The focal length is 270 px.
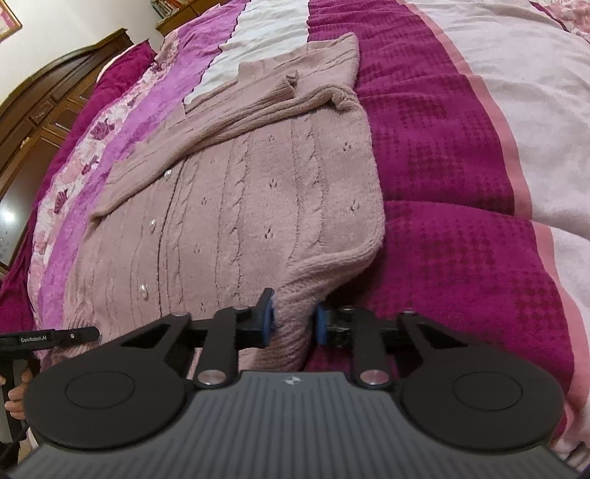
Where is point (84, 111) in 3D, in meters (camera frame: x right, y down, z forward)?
(-0.943, -0.530, 0.880)

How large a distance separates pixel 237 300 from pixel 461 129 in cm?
20.3

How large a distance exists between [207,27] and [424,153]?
1154 millimetres

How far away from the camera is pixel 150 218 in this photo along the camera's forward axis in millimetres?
294

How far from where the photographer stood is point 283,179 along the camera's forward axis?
0.716 feet

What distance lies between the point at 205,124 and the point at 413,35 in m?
0.284

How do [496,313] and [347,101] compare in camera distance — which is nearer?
[496,313]

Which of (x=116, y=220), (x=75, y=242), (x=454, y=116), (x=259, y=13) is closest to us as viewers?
(x=454, y=116)

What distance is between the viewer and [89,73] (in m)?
1.238

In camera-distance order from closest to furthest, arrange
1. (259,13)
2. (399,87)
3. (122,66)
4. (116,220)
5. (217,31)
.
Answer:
(399,87), (116,220), (259,13), (217,31), (122,66)

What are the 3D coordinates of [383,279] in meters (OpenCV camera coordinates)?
(0.043, 0.024, 0.127)

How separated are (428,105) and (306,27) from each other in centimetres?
40.8

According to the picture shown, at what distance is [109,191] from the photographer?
409mm

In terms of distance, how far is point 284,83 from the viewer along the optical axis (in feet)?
0.855

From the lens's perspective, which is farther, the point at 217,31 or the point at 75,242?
the point at 217,31

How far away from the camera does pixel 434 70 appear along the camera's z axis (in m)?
0.205

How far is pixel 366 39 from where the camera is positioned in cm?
30.6

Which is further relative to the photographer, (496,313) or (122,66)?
(122,66)

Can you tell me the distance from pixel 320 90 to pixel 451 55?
14.7 cm

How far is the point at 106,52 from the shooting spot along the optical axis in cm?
136.8

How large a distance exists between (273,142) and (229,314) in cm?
19.1

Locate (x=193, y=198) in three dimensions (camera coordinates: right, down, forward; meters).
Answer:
(-0.100, -0.031, 0.261)

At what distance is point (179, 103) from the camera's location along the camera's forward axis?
1.736ft
